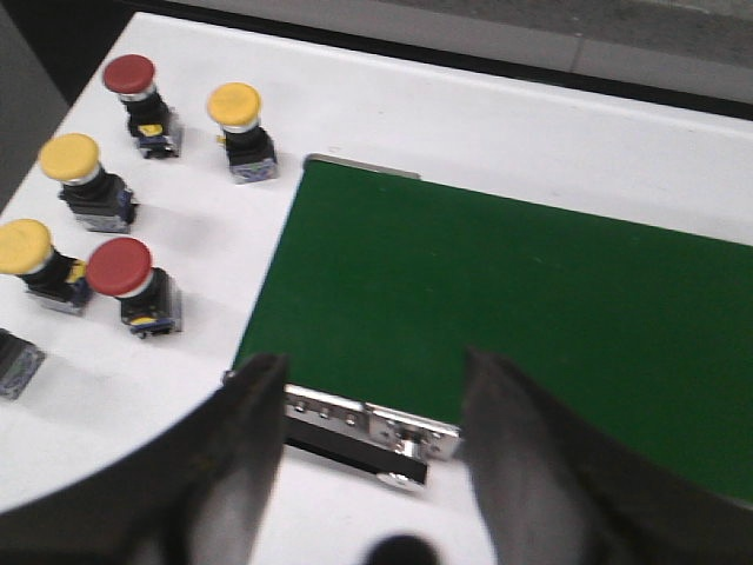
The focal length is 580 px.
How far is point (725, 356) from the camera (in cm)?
31.6
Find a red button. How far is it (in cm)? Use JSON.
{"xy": [119, 267], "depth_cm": 34.0}
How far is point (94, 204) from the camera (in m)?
0.409
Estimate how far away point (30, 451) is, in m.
0.364
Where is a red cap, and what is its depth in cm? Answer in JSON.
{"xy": [130, 73], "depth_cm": 41.6}
